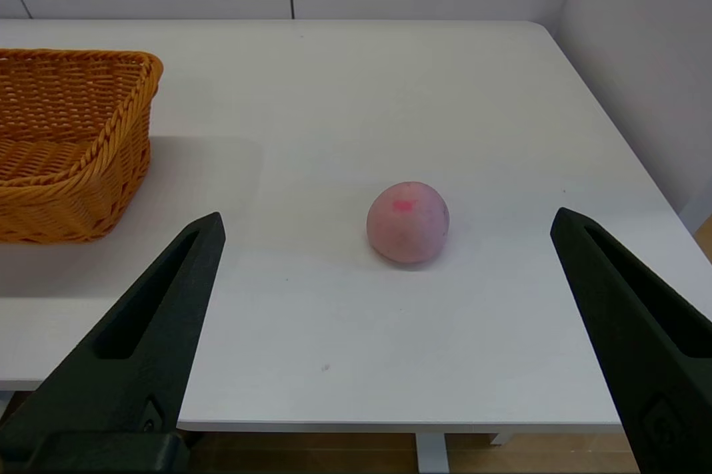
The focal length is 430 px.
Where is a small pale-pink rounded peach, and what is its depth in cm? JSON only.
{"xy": [407, 223], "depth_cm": 28.1}
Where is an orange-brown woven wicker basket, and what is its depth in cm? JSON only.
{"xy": [33, 143], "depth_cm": 40.2}
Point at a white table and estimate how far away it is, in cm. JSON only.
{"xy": [347, 99], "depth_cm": 45.4}
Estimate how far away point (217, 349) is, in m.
0.258
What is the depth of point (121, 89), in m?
0.373
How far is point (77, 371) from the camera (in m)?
0.072
